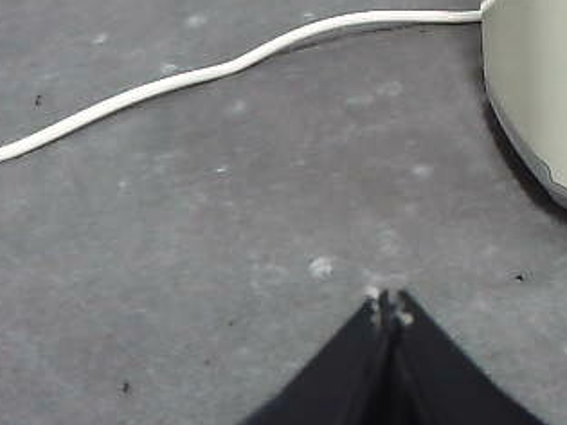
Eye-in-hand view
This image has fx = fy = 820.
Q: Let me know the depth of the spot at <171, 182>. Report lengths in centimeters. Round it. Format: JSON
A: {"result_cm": 41}
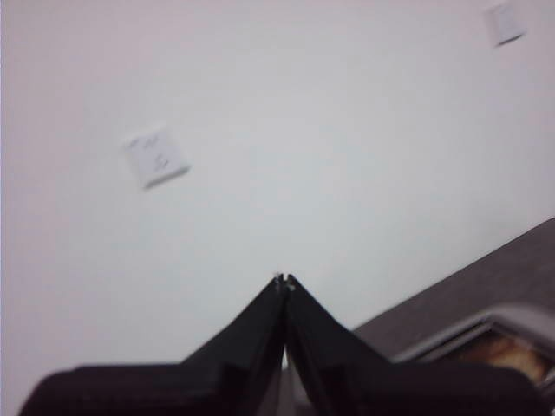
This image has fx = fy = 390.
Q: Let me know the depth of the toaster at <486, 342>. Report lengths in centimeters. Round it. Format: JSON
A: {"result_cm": 45}
